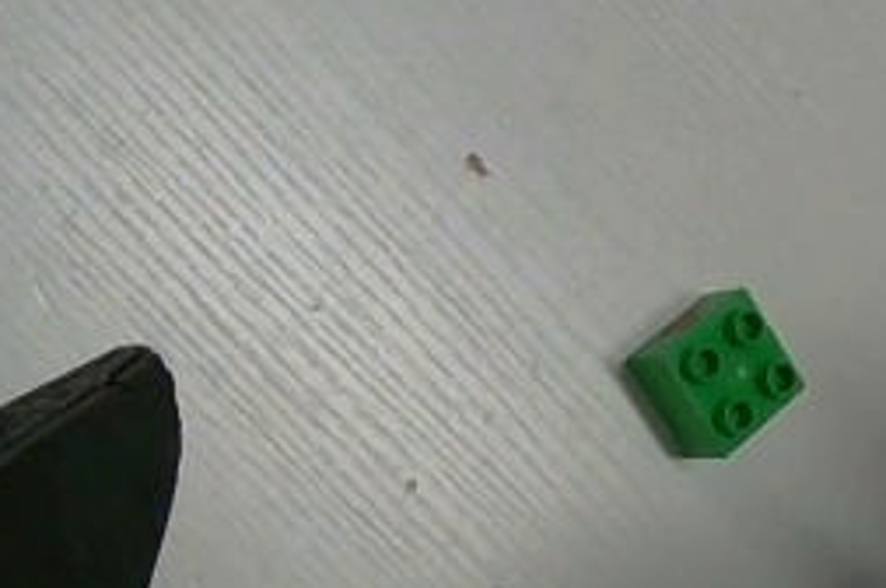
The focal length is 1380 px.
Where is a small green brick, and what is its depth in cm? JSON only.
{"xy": [716, 372], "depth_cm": 34.4}
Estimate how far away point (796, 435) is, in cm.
37.8
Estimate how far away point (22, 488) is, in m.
0.11
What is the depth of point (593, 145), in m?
0.36
